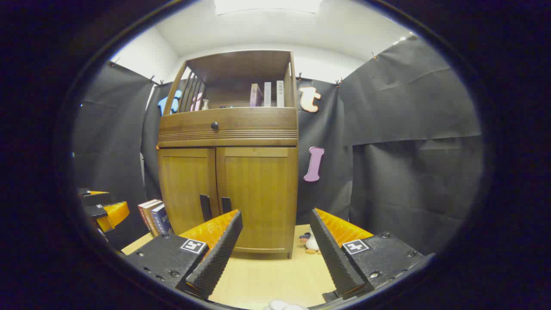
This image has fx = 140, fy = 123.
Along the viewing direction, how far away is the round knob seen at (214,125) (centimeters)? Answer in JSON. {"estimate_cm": 42.4}
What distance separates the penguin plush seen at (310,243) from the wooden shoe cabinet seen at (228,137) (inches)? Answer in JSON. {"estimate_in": 25.8}
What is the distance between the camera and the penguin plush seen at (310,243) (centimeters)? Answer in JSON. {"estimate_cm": 54.3}
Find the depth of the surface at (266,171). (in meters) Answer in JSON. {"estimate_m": 0.446}
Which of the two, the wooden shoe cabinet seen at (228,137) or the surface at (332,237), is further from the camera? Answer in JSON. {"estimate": "wooden shoe cabinet seen at (228,137)"}
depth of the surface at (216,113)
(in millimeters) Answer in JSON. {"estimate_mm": 434}
